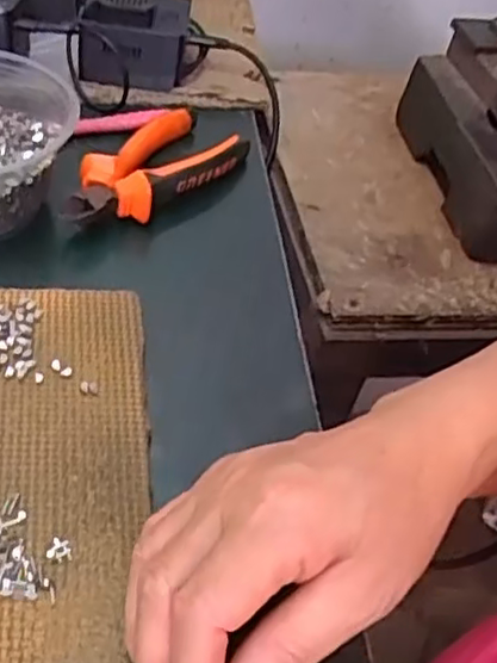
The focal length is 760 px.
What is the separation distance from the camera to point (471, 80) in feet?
1.87

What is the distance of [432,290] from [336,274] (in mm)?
59

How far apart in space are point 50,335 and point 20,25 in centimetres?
27.6

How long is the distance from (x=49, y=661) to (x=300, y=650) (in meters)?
0.10

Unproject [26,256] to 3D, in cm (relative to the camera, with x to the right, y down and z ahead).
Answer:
(-13.5, -4.5, 44.7)

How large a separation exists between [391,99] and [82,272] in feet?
1.09

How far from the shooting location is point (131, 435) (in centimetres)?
34.5

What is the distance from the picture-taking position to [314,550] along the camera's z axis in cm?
24.1

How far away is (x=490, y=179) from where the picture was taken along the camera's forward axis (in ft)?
1.63

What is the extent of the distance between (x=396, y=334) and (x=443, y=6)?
18.23 inches

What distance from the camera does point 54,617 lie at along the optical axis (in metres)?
0.28

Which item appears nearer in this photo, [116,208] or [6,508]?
[6,508]

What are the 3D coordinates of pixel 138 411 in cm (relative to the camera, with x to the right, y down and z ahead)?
(-5.3, 3.8, 35.5)

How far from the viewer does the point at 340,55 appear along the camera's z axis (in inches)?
32.23

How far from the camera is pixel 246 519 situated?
9.59 inches

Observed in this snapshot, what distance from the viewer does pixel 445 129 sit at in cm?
56.0

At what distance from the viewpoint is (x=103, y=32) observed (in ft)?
1.73

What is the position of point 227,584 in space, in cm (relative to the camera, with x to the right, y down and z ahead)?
(-0.7, 7.8, 23.2)

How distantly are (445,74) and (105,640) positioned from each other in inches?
19.00
